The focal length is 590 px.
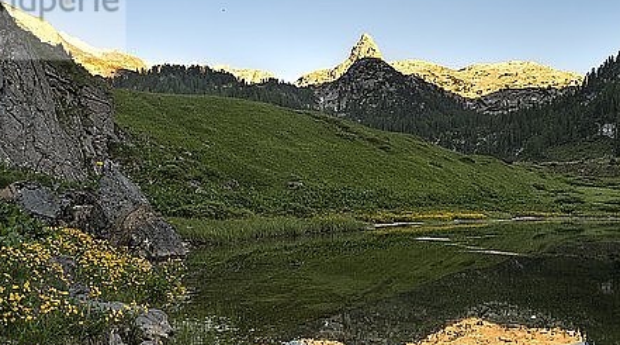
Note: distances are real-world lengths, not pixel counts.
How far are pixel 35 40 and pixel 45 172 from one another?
29999 mm

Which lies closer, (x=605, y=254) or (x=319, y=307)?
(x=319, y=307)

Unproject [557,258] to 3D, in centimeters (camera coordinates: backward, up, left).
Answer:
(-4114, -612, -1766)

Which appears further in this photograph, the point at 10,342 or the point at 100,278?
the point at 100,278

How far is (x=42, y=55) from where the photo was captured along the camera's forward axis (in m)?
58.0

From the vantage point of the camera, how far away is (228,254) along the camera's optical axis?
142ft

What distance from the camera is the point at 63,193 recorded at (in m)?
31.3

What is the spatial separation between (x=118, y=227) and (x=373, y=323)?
1849cm

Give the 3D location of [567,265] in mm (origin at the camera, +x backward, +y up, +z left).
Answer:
(-37524, -6046, -16770)

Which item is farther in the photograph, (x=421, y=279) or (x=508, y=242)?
(x=508, y=242)

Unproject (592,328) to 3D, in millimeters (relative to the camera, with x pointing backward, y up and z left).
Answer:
(-20209, -5505, -9972)

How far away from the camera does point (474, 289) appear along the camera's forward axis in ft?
93.9

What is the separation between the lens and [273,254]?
144 feet

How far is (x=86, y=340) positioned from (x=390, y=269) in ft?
79.7

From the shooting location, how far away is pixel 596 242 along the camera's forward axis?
175ft

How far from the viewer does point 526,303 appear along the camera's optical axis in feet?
81.7

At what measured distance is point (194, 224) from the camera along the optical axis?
54.2m

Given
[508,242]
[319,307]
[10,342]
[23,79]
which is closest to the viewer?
[10,342]

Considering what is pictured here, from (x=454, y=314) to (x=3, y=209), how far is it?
17849 mm

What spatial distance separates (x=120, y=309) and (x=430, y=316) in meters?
12.0

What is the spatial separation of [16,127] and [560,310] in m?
33.4

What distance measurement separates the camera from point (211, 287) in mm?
27639

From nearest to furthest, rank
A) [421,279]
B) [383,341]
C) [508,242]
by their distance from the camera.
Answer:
[383,341] → [421,279] → [508,242]
